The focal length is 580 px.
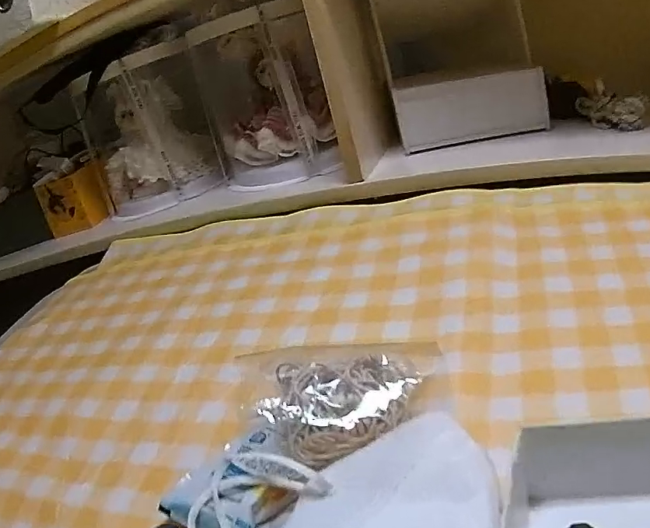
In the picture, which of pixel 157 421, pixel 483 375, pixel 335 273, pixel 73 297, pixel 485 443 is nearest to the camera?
pixel 485 443

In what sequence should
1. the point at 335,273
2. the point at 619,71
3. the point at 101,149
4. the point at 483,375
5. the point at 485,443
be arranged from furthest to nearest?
the point at 101,149 → the point at 619,71 → the point at 335,273 → the point at 483,375 → the point at 485,443

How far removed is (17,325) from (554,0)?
776mm

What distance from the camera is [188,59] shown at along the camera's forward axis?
0.718 m

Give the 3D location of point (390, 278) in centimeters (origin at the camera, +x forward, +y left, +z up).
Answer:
(46.1, -5.2, -1.2)

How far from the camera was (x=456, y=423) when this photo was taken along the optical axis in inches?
11.46

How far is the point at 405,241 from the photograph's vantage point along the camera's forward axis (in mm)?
501

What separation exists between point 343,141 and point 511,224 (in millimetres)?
196

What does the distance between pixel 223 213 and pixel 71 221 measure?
11.49 inches

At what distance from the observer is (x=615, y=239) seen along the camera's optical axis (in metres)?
0.426

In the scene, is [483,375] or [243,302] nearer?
[483,375]

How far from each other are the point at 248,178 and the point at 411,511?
0.522 meters

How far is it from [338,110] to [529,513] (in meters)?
0.434

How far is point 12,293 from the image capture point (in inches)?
34.00

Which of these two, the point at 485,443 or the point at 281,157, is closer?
the point at 485,443

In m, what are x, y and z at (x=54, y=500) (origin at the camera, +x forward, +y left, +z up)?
(0.341, 0.190, -0.151)

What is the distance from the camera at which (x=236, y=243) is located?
0.606 m

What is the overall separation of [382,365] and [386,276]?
14.9cm

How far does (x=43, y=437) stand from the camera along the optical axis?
1.317 ft

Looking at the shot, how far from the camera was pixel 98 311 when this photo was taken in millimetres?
561

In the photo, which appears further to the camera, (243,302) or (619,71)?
(619,71)

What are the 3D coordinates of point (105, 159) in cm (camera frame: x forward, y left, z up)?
(77.2, 30.8, 15.7)

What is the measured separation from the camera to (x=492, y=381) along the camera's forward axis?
33.6 cm
